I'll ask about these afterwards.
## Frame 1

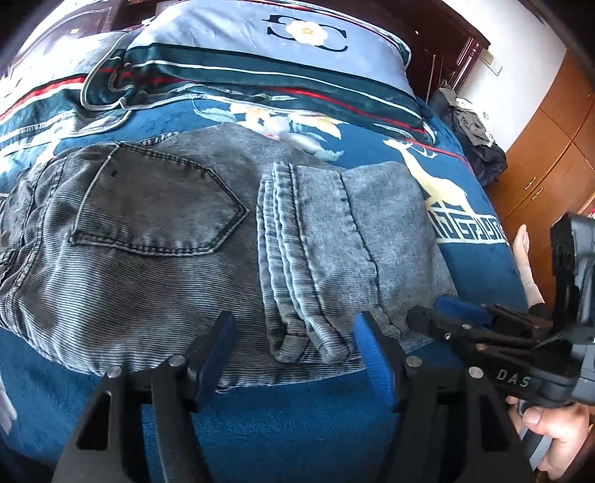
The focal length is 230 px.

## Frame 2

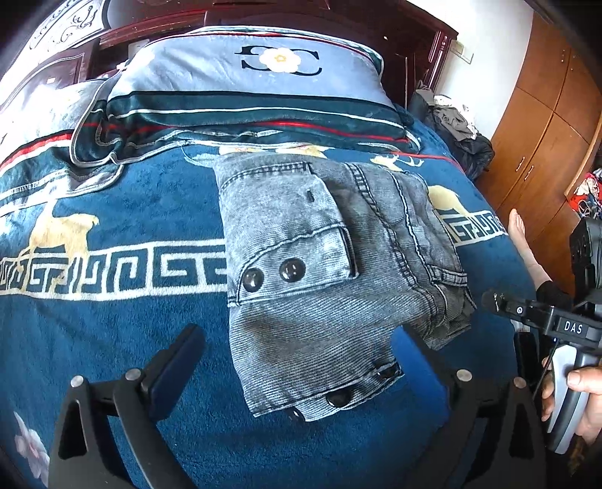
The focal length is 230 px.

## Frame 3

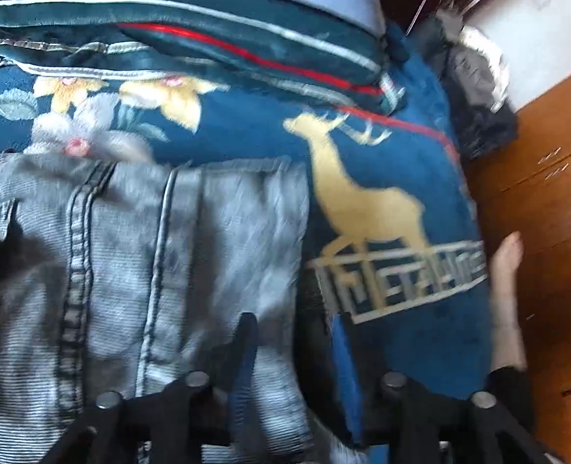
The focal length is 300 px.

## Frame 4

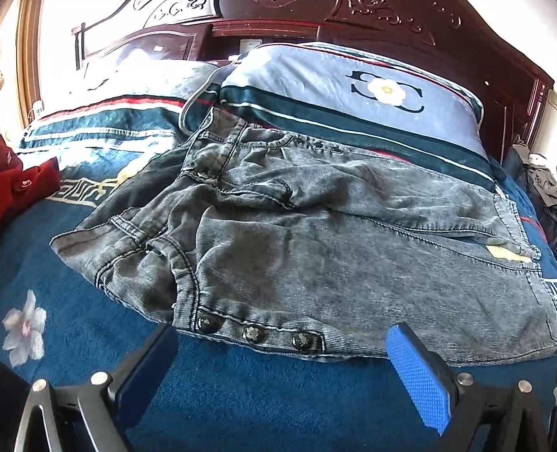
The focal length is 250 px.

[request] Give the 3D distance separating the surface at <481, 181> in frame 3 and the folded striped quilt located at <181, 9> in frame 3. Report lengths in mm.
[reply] 1501 millimetres
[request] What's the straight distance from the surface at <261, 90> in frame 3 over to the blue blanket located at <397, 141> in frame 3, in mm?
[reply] 184 millimetres
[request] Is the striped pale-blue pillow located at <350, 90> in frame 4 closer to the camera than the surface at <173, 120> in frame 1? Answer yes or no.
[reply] no
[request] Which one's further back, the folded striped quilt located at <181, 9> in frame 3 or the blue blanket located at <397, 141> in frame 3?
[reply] the blue blanket
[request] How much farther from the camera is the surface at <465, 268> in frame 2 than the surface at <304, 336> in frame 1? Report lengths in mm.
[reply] 126 millimetres
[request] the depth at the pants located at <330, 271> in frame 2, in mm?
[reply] 123 millimetres
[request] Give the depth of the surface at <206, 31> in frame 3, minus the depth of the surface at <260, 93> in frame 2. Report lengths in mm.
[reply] -93 millimetres
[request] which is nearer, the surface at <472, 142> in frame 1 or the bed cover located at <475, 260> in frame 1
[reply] the bed cover located at <475, 260> in frame 1
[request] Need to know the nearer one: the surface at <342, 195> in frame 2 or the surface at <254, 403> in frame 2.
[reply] the surface at <254, 403> in frame 2
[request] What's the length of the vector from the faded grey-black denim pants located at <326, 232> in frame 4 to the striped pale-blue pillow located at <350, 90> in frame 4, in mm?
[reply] 366 millimetres
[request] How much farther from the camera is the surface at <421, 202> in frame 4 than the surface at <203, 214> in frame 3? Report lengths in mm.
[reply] 132 millimetres
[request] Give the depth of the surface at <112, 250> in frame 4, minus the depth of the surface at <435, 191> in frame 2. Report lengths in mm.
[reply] -174 millimetres
